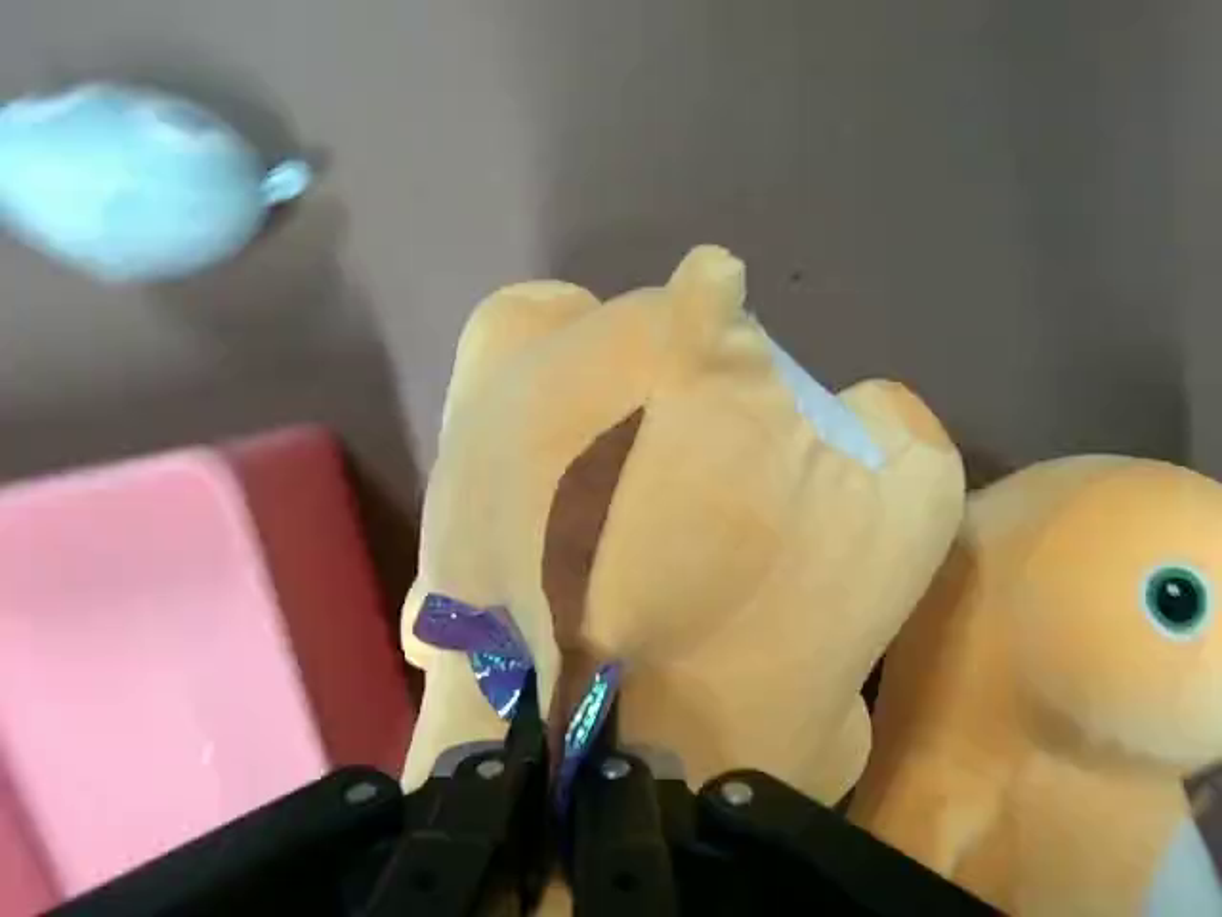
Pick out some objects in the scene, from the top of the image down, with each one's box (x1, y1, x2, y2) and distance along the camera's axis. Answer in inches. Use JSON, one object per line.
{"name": "light blue plush toy", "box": [0, 84, 311, 283], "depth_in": 10.0}
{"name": "pink plastic box", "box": [0, 428, 416, 915], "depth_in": 14.1}

